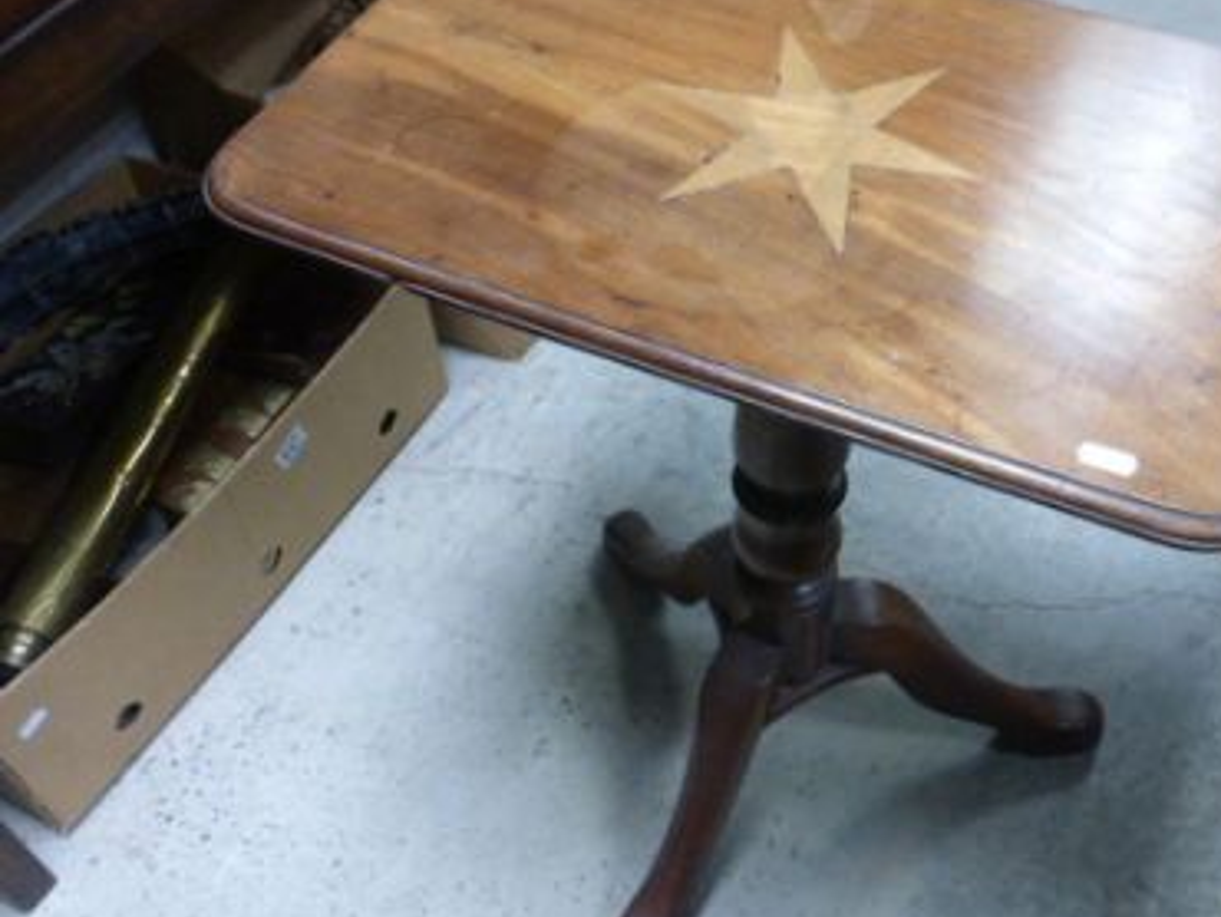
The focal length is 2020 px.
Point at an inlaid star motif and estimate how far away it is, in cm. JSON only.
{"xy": [813, 136], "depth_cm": 116.0}
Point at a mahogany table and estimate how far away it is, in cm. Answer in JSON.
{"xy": [833, 265], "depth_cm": 109.8}
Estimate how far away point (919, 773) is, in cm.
160.2
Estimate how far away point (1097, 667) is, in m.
1.68
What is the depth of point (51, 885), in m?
1.51
